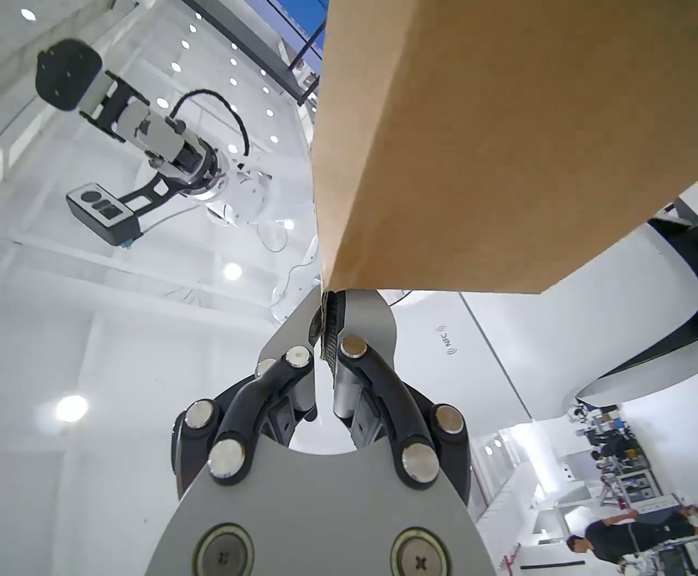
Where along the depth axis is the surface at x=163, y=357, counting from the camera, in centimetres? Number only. 60.1
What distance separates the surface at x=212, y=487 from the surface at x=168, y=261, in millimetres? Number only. 879
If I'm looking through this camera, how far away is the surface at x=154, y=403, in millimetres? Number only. 539
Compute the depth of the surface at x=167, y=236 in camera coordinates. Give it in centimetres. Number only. 81.6
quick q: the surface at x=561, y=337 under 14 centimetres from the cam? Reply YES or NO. NO
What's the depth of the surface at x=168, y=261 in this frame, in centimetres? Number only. 79.0
